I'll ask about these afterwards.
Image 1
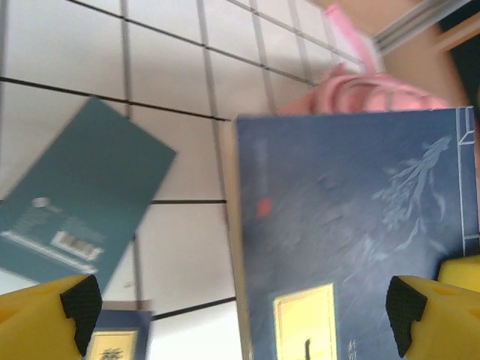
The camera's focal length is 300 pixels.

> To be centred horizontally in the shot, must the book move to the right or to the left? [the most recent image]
right
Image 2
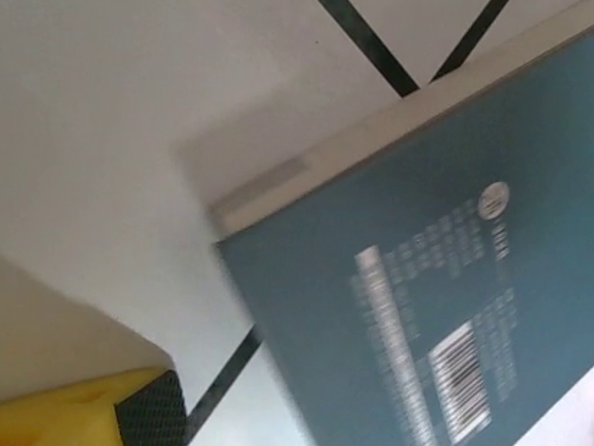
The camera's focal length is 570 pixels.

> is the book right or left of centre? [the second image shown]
right
